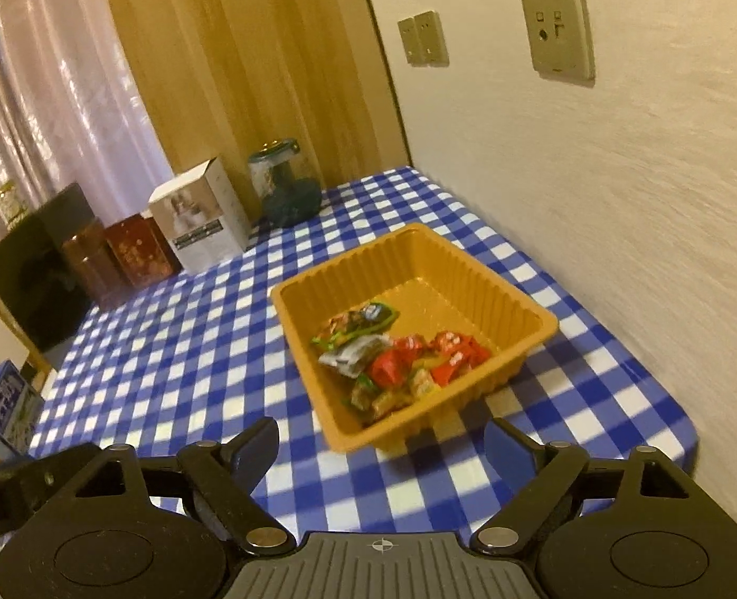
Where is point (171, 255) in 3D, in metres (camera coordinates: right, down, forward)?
(-0.417, -0.099, 0.764)

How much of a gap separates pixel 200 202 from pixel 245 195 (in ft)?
0.54

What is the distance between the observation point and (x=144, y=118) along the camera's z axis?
4.256ft

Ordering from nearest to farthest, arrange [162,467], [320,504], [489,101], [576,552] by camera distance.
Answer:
[576,552] → [162,467] → [320,504] → [489,101]

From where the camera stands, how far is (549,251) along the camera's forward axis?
44.0 cm

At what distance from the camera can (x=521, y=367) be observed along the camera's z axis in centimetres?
35.4

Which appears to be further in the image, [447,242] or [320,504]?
[447,242]

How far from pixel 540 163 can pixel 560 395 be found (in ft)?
0.81

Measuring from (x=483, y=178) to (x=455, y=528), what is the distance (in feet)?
1.53

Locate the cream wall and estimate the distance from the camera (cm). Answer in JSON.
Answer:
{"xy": [646, 186], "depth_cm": 24.3}

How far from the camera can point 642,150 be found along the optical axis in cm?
23.2

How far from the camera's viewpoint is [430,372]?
358 mm

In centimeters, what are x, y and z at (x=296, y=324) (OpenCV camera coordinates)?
(-7.9, 2.7, 42.8)

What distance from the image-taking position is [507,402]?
0.33 metres

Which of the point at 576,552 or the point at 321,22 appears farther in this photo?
the point at 321,22

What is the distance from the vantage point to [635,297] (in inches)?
11.89

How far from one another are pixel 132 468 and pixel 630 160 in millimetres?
349

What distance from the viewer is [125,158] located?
1371mm
